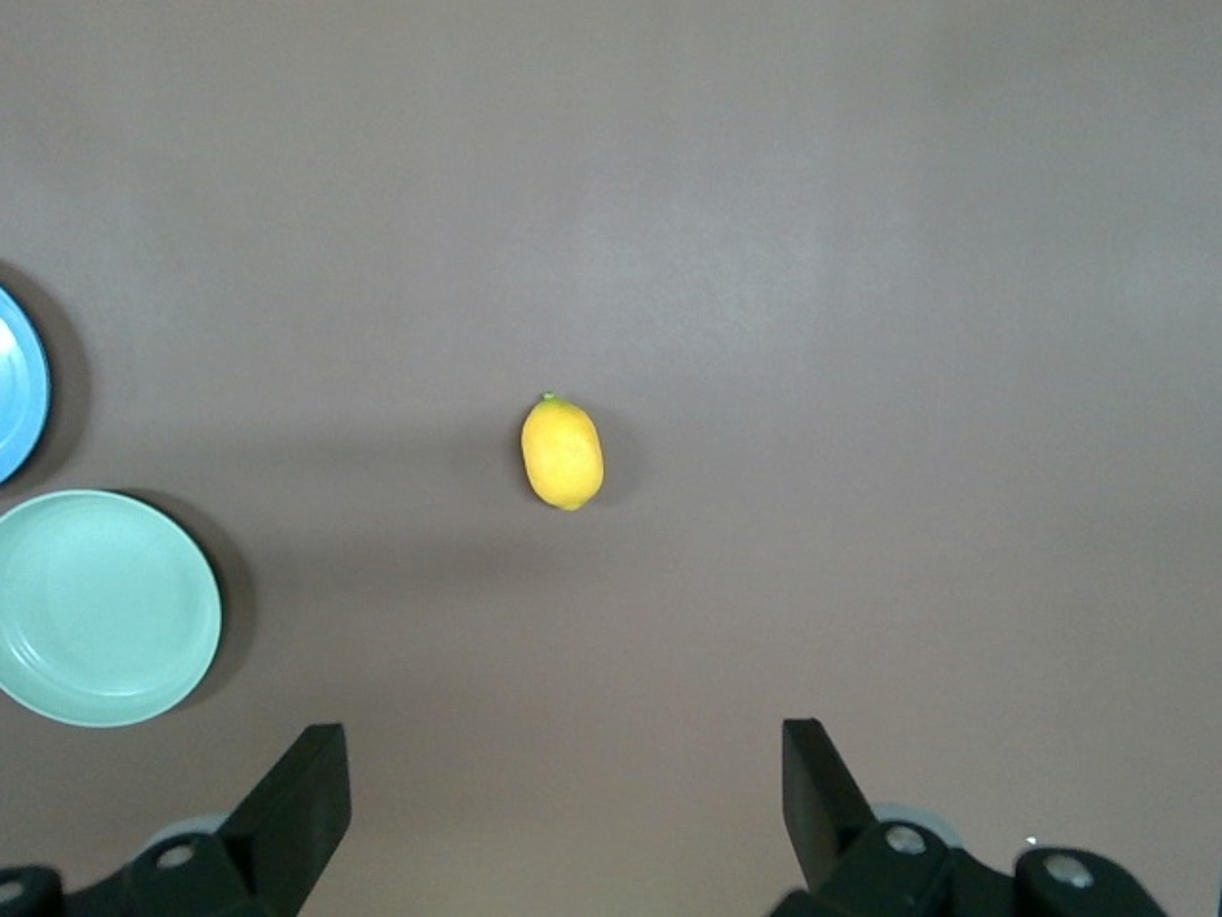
estimated width of the lemon = 6cm.
object length the lemon = 9cm.
Euclidean the mint-green plate near (x=107, y=591)–the blue plate near (x=23, y=358) = 19cm.
